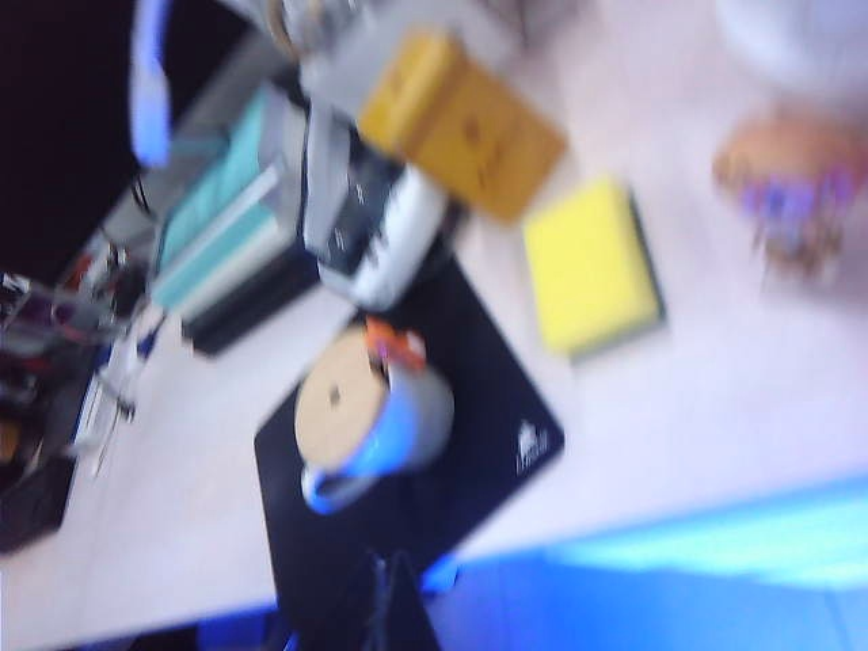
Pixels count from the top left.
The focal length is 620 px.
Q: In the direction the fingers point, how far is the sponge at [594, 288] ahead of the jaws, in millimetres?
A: approx. 264 mm
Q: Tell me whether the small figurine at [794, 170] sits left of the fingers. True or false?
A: false
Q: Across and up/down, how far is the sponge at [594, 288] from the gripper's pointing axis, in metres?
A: 0.094 m right / 0.092 m down
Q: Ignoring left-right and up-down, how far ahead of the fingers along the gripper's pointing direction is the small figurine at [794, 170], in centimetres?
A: approx. 17.8 cm
